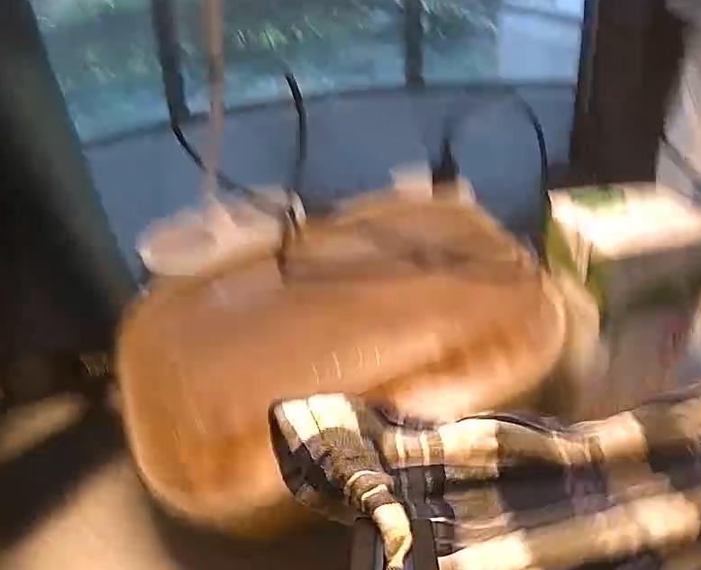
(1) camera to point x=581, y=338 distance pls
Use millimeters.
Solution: 204 millimeters
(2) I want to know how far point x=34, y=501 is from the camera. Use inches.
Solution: 8.8 inches
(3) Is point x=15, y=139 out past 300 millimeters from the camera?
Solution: no
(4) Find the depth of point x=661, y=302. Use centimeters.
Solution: 20.2 centimeters
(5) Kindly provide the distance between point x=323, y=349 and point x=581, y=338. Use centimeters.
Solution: 10.2 centimeters
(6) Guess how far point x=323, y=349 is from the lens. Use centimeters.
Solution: 21.5 centimeters
